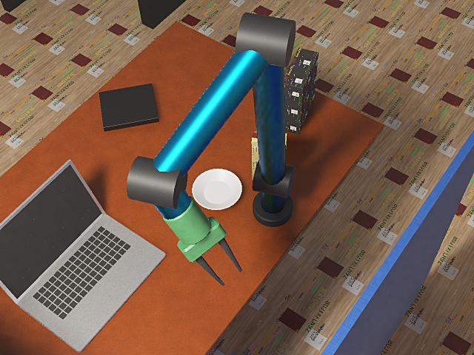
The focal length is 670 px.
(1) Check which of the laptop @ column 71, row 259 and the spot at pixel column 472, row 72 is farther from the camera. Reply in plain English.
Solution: My answer is the spot at pixel column 472, row 72.
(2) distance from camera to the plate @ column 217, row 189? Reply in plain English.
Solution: Close to 1.94 m.
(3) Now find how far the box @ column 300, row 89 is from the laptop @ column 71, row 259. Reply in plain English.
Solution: roughly 0.79 m
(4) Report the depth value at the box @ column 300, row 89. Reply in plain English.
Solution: 1.89 m.
